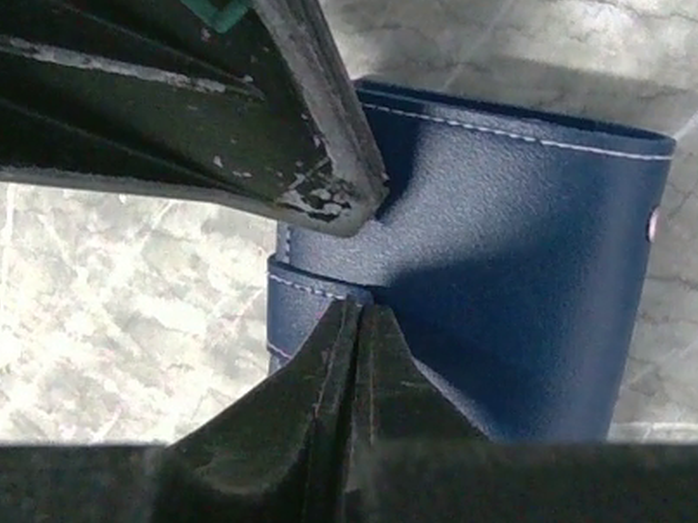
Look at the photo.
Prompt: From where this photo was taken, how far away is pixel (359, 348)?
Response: ~11.8 cm.

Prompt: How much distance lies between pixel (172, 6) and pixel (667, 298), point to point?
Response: ~10.9 cm.

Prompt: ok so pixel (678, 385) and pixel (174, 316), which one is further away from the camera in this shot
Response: Pixel (174, 316).

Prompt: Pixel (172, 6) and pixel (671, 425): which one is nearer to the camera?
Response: Pixel (172, 6).

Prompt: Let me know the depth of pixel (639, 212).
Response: ~13.0 cm.

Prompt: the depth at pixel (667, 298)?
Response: ~15.0 cm.

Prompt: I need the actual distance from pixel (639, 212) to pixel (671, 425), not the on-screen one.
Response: ~5.4 cm.

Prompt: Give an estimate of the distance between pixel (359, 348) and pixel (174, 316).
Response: ~11.5 cm.

